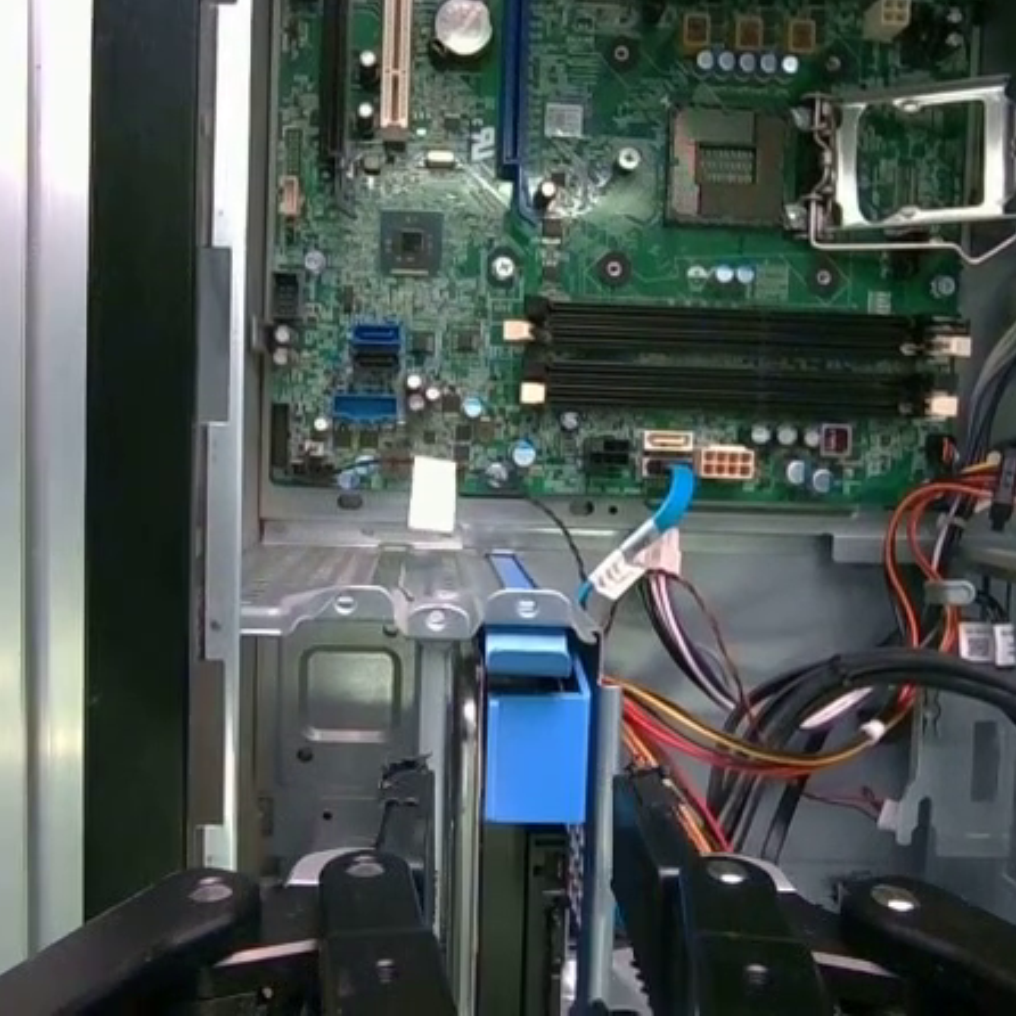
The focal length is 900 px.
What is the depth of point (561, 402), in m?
0.313
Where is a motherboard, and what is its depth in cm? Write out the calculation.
Location: (570, 269)
Endpoints: (273, 206), (918, 214)
Span in pixels = sqrt((918 - 273)^2 + (214 - 206)^2) = 645 px
Actual span ≈ 22.0 cm
Depth = focal length * actual span / span in pixels = 900 * 22.0 / 645 = 30.7 cm
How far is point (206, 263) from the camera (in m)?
0.164
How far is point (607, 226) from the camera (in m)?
0.318
